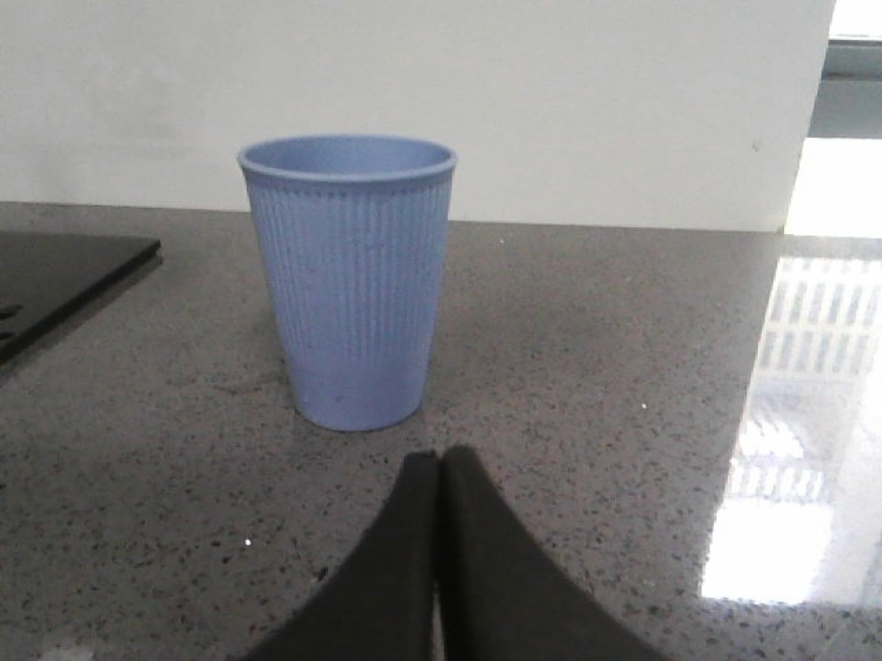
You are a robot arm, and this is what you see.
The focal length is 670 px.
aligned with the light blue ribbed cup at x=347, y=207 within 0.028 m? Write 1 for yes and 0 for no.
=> 0
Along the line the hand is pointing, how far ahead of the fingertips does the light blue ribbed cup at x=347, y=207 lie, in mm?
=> about 126 mm
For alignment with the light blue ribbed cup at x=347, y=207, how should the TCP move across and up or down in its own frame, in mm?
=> left 32 mm, up 26 mm
